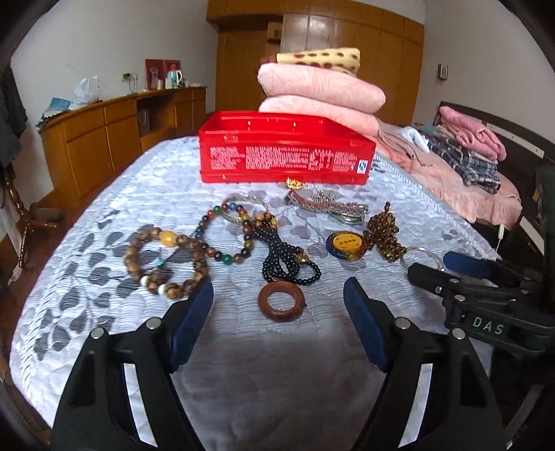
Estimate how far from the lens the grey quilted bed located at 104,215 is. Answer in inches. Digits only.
7.4
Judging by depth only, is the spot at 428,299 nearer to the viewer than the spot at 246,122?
yes
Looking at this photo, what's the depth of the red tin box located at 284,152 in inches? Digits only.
10.0
